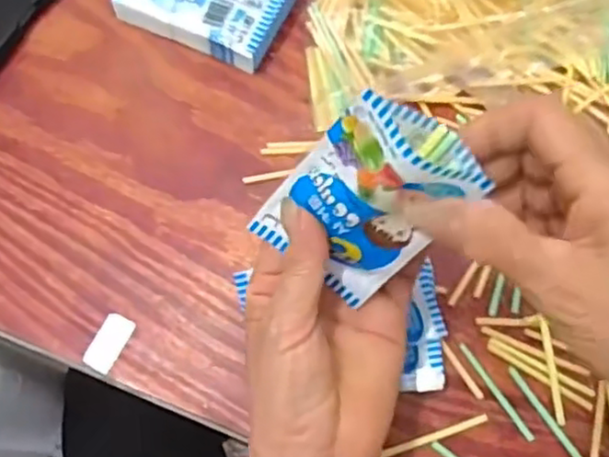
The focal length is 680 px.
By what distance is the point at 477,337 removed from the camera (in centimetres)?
38.9

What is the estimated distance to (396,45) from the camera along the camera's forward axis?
1.478 feet

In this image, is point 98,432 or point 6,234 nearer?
point 6,234

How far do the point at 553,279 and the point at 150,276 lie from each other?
0.820 ft

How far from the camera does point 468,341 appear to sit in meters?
0.389

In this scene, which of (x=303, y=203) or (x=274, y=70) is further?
(x=274, y=70)

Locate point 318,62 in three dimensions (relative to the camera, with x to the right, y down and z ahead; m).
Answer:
(0.009, -0.109, 0.447)

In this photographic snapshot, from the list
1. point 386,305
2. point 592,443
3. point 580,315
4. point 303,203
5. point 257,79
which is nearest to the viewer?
point 580,315

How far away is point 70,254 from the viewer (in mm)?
414

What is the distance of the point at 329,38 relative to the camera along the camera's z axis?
44.7 cm

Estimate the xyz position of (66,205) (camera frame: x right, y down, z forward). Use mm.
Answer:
(-147, -14, 423)

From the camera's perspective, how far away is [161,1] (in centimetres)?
44.5

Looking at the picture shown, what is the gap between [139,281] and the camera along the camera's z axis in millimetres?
408

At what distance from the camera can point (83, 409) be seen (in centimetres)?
55.4

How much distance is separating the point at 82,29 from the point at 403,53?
21.7 centimetres

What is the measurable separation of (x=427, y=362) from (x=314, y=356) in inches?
4.10

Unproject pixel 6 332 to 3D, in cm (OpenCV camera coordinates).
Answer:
(-17.4, 6.1, 40.2)

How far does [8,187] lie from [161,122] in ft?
0.337

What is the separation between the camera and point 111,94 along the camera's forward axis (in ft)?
1.477

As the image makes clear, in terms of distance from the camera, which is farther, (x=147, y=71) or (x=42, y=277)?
(x=147, y=71)

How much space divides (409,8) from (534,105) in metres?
0.224

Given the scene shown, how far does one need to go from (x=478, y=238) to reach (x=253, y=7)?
264 millimetres

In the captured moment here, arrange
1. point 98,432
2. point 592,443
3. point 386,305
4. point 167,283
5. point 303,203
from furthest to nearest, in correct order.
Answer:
1. point 98,432
2. point 167,283
3. point 592,443
4. point 386,305
5. point 303,203
